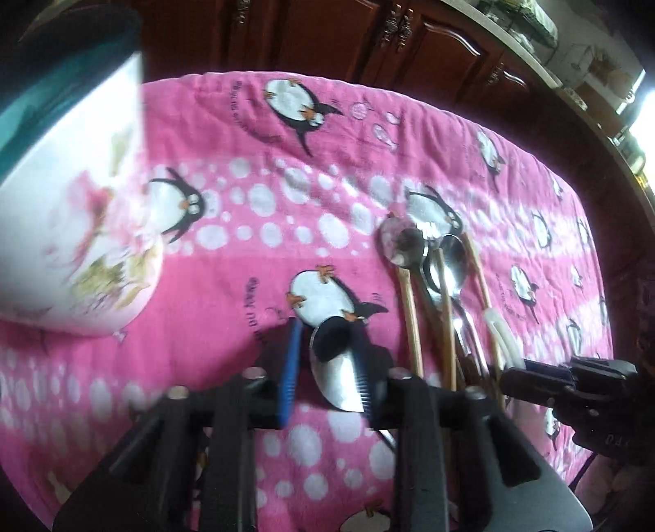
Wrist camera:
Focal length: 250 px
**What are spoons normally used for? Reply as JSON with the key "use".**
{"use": "eating and stirring food"}

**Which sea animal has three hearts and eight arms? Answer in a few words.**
An octopus

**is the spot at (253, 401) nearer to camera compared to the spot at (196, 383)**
Yes

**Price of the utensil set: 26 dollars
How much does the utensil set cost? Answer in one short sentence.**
The utensil set costs 26 dollars.

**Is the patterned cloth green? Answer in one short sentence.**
No, the cloth is pink.

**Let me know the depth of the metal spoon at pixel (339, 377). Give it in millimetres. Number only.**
111

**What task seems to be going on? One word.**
Sorting

